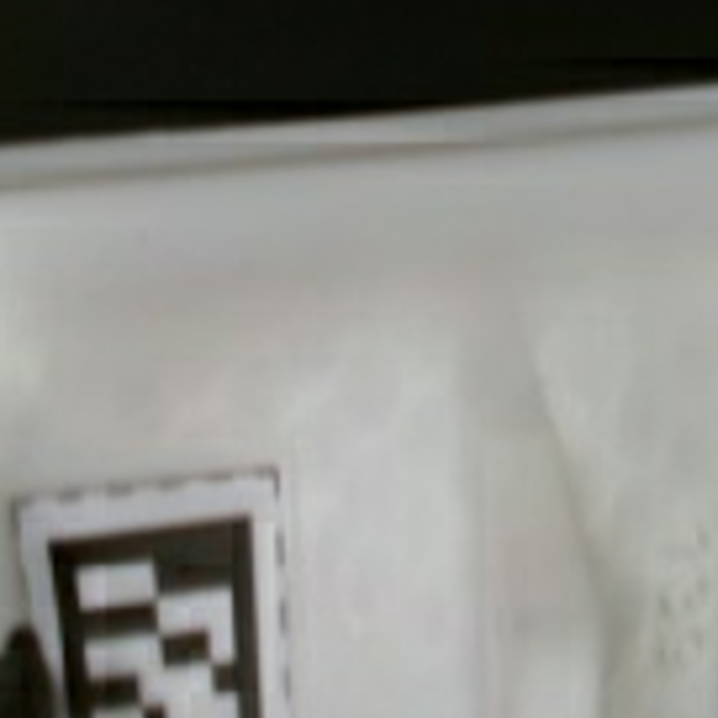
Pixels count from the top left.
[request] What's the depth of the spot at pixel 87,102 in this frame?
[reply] 86 mm
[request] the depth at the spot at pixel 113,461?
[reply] 83 mm
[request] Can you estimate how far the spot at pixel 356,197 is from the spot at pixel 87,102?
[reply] 30 mm
